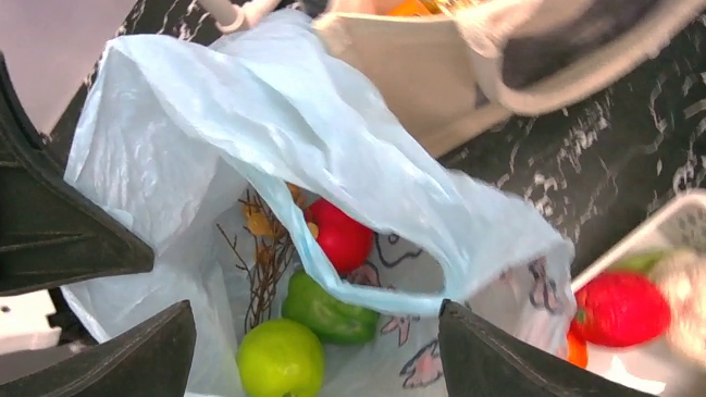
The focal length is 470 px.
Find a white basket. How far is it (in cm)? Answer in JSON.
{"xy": [696, 224], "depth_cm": 38.8}
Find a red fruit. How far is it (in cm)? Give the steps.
Location: (623, 309)
Edge pixels: (616, 347), (629, 273)
Apparent size = √((629 − 616)² + (347 − 273)²) = 75 px
Real size ≈ 6.0 cm
Distance from the camera = focal length × real size ÷ apparent size = 470 × 6.0 ÷ 75 = 37.6 cm
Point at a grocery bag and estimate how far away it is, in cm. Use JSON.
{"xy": [245, 119], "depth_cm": 19.0}
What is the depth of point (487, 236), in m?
0.199
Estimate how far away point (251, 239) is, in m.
0.487
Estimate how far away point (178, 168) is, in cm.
25.9
